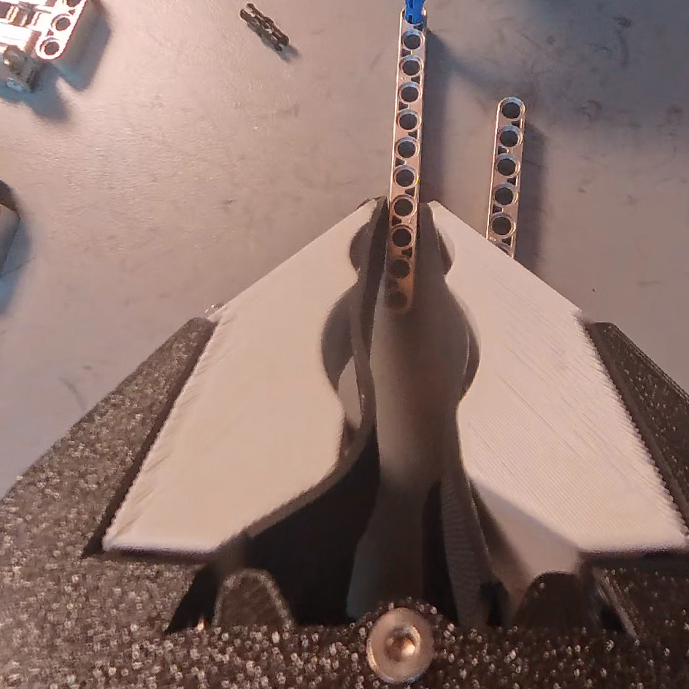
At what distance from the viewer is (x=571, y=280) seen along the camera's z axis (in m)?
0.14

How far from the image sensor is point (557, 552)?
0.214 feet

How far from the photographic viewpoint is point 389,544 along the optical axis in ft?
0.47

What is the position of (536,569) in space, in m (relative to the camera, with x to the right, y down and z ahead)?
(0.023, 0.025, 0.069)

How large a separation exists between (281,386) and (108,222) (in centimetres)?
10.2

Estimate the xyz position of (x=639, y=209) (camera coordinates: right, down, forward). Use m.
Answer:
(0.078, -0.036, 0.143)

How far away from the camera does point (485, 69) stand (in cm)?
15.4

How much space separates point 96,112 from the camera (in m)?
0.17

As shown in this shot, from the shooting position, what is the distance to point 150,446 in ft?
0.27

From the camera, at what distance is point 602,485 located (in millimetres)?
70

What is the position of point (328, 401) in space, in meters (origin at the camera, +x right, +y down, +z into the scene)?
(-0.002, 0.007, 0.084)

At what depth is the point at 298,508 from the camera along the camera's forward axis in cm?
7.1

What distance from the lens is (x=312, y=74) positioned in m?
0.16
